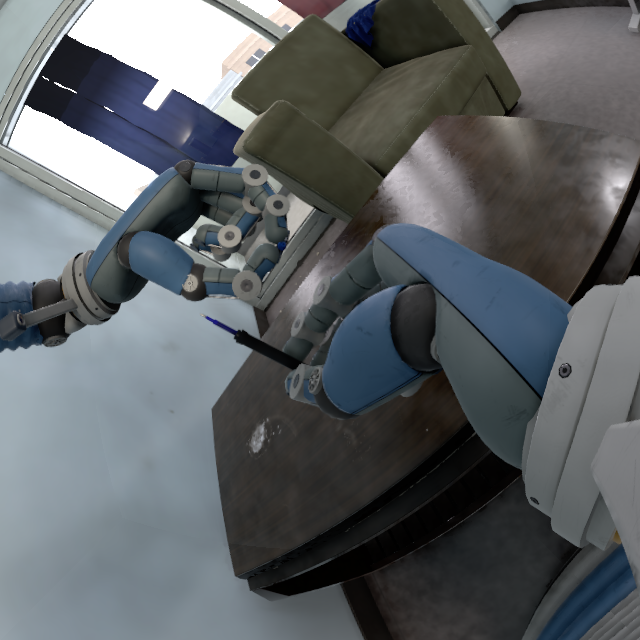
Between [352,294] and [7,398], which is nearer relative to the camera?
[352,294]

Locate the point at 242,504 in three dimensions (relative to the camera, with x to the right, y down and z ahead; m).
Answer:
(-0.139, 0.332, 0.442)

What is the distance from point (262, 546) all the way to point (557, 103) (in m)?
1.605

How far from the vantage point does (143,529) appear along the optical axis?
39.4cm

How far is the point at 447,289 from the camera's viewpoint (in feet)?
0.334

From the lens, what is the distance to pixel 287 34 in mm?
857

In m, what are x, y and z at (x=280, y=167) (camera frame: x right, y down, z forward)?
(-0.093, -0.360, 0.623)

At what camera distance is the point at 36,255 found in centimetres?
68.3

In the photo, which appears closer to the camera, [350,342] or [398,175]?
[350,342]

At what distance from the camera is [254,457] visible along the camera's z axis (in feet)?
1.559

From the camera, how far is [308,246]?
1617 mm

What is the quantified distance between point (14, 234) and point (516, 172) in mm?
1464

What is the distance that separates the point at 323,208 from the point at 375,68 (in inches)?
30.92

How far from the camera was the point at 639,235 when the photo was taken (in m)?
0.160

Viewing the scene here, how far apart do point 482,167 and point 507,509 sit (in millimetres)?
652

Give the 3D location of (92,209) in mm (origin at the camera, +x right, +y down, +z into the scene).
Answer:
(-1158, -563, 1099)

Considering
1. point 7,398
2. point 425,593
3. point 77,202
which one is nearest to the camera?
point 7,398

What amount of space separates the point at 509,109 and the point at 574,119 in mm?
291

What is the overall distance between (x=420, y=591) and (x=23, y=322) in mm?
876

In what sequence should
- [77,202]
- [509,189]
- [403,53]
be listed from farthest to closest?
[77,202]
[403,53]
[509,189]

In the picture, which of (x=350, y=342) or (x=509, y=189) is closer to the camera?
(x=350, y=342)

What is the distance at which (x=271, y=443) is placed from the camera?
1.495ft

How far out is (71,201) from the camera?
102.6 cm
